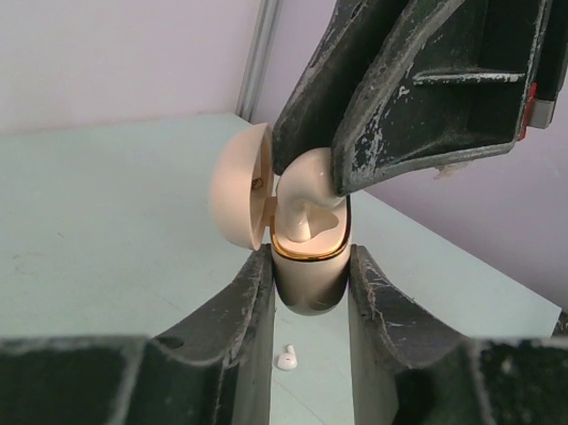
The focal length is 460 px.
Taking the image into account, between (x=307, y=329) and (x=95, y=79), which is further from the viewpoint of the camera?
(x=95, y=79)

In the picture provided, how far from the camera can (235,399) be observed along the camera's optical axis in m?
0.067

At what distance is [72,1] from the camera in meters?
0.626

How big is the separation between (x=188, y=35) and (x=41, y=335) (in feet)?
1.850

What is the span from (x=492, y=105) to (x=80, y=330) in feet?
1.273

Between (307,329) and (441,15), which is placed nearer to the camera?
(441,15)

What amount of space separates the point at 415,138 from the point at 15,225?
1.631 feet

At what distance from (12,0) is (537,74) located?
633 mm

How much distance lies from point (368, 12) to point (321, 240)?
0.062m

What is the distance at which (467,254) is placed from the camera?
27.90 inches

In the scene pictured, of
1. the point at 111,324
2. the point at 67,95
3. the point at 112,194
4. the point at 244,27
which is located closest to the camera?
the point at 111,324

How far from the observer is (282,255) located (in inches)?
4.83

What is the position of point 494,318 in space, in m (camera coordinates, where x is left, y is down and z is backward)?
(-0.274, 0.138, -0.577)

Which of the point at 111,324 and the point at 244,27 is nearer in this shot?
the point at 111,324

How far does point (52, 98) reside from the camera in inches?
26.76

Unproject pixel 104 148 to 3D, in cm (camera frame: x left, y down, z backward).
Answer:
(26.0, -9.3, -69.3)

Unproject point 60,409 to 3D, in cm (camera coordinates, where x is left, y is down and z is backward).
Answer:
(1.5, 1.3, -3.3)

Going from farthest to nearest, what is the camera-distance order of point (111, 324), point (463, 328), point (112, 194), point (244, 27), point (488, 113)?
point (244, 27), point (112, 194), point (463, 328), point (111, 324), point (488, 113)

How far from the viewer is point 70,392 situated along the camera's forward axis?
0.034m

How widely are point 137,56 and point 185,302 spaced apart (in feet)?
1.481

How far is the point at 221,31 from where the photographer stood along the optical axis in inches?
32.87

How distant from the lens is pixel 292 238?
123 mm

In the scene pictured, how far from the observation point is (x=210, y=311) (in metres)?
0.094
